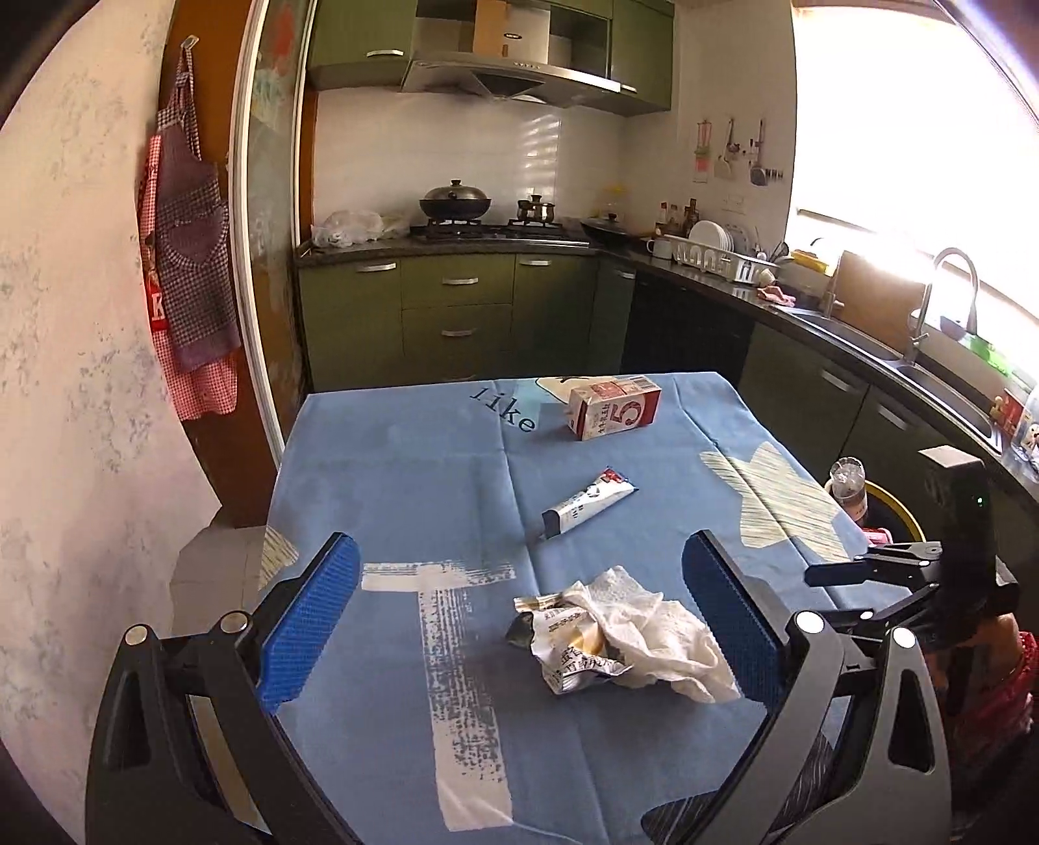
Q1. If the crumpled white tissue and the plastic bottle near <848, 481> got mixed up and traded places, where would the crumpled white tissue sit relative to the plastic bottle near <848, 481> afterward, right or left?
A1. Right.

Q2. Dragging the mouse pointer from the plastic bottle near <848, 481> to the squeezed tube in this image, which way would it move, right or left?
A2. Left.

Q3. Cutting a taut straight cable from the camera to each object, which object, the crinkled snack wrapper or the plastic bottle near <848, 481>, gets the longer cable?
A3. The plastic bottle.

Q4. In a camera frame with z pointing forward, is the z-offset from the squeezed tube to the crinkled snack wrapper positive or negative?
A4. Negative.

